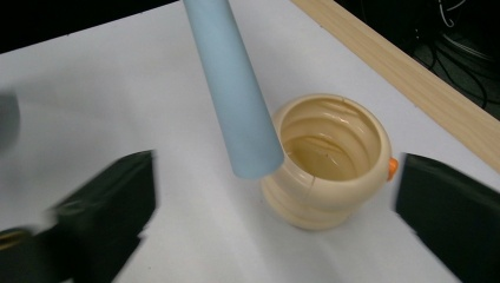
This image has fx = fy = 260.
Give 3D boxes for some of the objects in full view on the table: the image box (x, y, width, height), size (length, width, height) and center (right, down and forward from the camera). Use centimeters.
1. beige ceramic mug: [261, 94, 136, 136]; [9.5, 9.2, 10.1]; [6.1, 2.6, 23.8] cm

